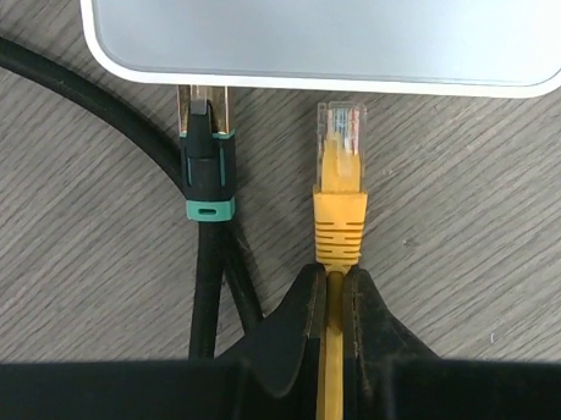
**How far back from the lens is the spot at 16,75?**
roughly 14 centimeters

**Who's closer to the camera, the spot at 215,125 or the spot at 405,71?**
the spot at 405,71

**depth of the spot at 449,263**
roughly 15 centimeters

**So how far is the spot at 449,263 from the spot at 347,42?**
roughly 7 centimeters

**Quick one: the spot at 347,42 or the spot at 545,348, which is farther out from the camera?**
the spot at 545,348

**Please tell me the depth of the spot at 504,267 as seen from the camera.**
roughly 14 centimeters

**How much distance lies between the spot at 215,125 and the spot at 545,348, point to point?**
roughly 12 centimeters

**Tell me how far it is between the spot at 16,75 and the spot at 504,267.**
roughly 14 centimeters

